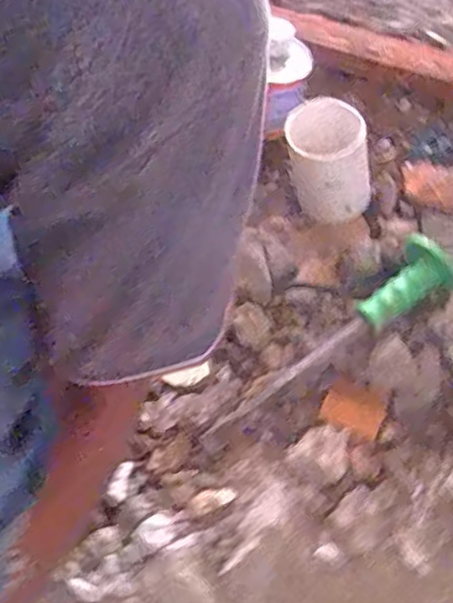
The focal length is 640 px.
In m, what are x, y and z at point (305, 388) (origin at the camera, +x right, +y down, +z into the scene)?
(0.076, 0.082, 0.606)

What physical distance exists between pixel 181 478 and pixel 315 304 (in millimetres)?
208

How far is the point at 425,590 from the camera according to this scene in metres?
0.55

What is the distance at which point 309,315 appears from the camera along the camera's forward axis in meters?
0.64

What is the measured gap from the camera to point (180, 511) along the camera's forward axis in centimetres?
56.0

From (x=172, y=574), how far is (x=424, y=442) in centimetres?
24.0

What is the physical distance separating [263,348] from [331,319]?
2.89 inches

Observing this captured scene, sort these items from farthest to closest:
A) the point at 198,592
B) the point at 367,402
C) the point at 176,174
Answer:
the point at 367,402 > the point at 198,592 > the point at 176,174

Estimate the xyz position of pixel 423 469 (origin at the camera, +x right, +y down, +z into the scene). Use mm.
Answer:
(174, 147, 560)

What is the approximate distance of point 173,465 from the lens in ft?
1.93

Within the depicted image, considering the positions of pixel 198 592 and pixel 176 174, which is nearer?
pixel 176 174

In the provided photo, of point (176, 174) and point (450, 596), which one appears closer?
point (176, 174)

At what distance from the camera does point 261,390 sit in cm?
61.0

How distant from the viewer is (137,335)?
1.036ft

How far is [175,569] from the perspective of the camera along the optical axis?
0.54m

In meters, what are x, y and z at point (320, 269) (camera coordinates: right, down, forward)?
(0.098, -0.033, 0.655)

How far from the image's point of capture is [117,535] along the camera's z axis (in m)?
0.56

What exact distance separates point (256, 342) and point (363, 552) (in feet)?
0.69

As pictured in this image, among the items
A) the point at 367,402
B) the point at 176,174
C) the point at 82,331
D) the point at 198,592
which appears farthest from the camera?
the point at 367,402

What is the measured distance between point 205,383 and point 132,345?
29.3 centimetres

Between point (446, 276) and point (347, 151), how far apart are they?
165 millimetres

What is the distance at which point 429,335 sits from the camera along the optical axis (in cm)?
57.6

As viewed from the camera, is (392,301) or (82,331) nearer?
(82,331)
